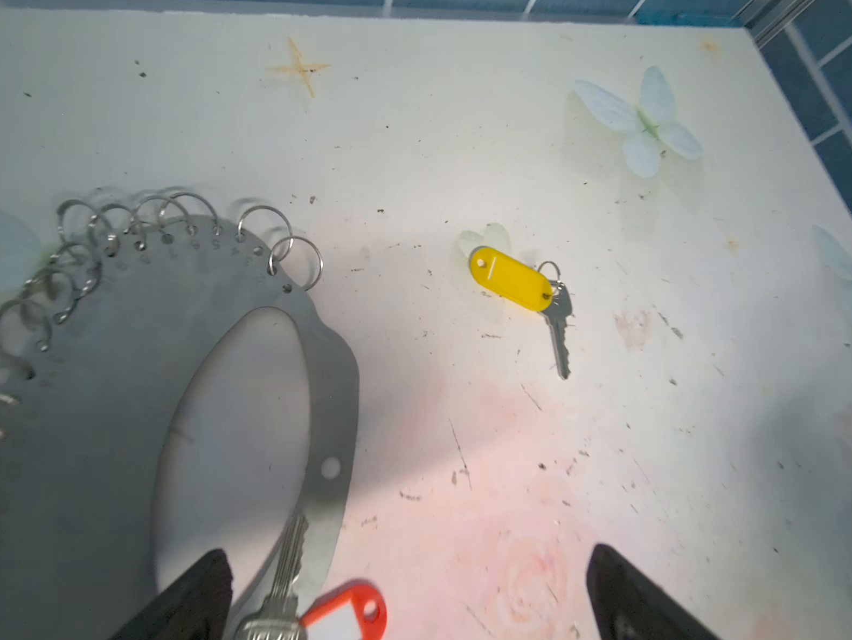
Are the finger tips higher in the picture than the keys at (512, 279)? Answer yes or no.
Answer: No
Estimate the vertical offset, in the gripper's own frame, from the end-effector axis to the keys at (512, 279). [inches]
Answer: Up 1.2 inches
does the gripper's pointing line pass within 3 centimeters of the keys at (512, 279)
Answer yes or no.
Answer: No
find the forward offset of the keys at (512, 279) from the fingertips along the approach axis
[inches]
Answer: ~5.3 inches
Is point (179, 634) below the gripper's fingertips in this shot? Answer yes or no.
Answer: Yes
